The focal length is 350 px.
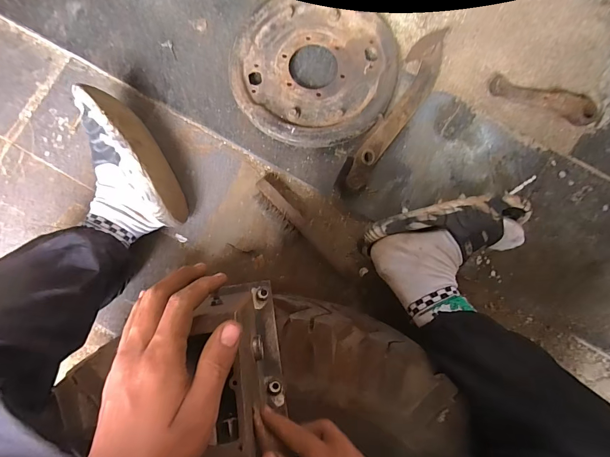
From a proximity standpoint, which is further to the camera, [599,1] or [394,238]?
[599,1]

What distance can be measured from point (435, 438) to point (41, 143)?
77.2 cm

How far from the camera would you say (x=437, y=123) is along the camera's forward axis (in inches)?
24.74

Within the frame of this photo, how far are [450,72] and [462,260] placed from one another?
35.8 cm

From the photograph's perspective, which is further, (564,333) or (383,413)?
(564,333)

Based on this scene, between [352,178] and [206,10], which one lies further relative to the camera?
[206,10]

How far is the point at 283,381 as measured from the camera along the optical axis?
15.80 inches

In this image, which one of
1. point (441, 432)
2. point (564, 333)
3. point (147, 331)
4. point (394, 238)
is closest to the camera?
point (147, 331)

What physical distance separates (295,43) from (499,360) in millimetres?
582

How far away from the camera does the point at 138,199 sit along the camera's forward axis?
0.546 meters

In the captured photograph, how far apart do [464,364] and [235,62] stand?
1.917 feet

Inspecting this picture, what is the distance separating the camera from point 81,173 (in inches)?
24.32

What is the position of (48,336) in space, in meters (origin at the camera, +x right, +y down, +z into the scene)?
(-0.312, 0.131, 0.420)

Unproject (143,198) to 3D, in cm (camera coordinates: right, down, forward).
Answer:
(-25.5, -4.8, 54.4)

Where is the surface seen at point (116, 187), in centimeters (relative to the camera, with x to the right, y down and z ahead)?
(-29.9, -6.6, 54.9)

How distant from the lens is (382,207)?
62.1 cm

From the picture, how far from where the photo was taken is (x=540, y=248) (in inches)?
23.45

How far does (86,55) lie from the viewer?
0.626 metres

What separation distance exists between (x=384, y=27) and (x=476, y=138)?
0.257 m

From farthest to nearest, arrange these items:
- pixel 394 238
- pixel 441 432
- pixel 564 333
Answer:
1. pixel 564 333
2. pixel 394 238
3. pixel 441 432

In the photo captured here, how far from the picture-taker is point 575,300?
588mm

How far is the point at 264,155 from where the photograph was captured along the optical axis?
2.050 feet

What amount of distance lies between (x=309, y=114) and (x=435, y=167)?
0.244 metres
